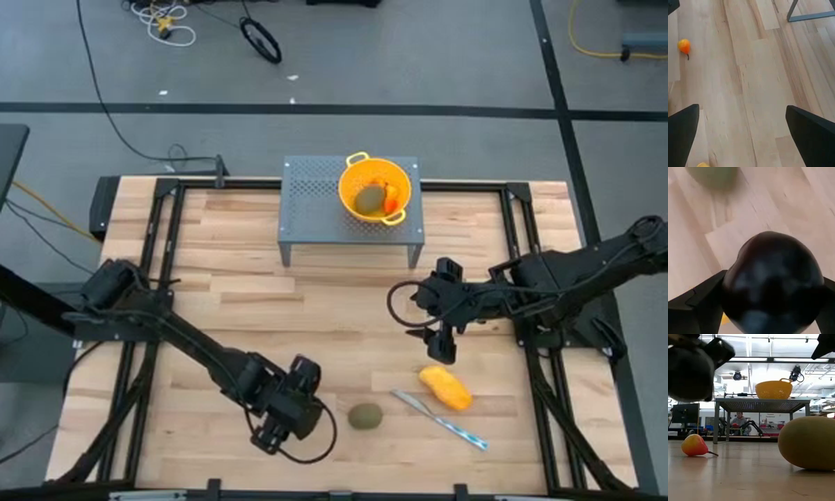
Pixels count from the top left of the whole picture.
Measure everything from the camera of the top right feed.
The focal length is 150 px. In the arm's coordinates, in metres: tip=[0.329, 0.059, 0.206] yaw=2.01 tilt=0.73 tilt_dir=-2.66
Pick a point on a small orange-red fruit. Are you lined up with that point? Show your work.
Small orange-red fruit: at (684, 45)
Going straight down, the gripper lands at: (740, 131)
Gap right in the picture ≈ -0.132 m
Gap up in the picture ≈ 0.195 m
Picture right, in the arm's axes = (cos(yaw), sin(yaw)) = (cos(2.01), sin(2.01)) = (-0.425, 0.905)
Picture up, in the arm's axes = (-sin(yaw), cos(yaw)) = (-0.905, -0.425)
Move = gap right · picture right + gap up · picture up = -0.132 · (-0.425, 0.905) + 0.195 · (-0.905, -0.425) = (-0.120, -0.202) m
Goal = tip + move = (0.329, 0.059) + (-0.120, -0.202) = (0.209, -0.143) m
Distance to move = √((-0.120)² + (-0.202)²) = 0.235 m
Lined up (within 0.02 m)? 0.235 ≥ 0.02, so no
